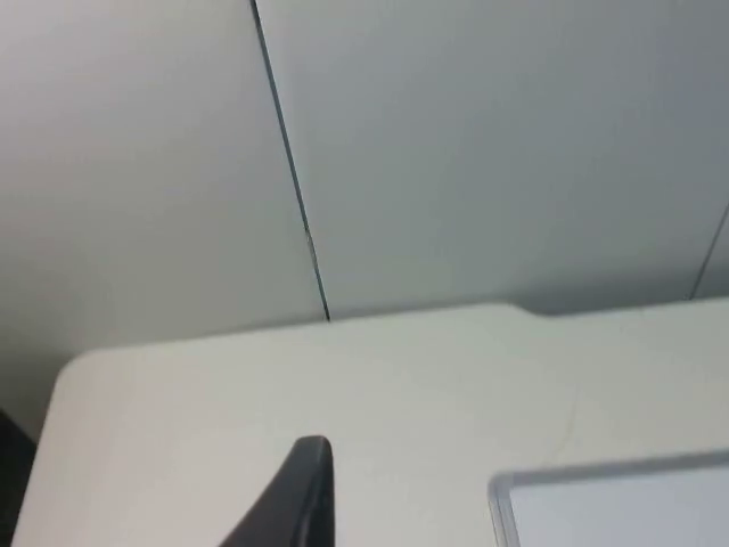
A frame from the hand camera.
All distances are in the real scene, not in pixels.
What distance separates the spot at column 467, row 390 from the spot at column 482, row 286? Best guess: 11.0cm.
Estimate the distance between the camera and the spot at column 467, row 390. Depth: 71.4cm.
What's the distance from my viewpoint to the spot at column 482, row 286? The camera is 73.7cm from the spot at column 482, row 286.
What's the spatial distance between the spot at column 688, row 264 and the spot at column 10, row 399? Looks like 75.8cm.
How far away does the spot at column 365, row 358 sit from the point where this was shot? Its depth is about 75.6cm.
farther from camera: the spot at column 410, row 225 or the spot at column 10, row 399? The spot at column 10, row 399 is farther.
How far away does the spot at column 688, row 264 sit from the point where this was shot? Somewhere near 73.2cm.
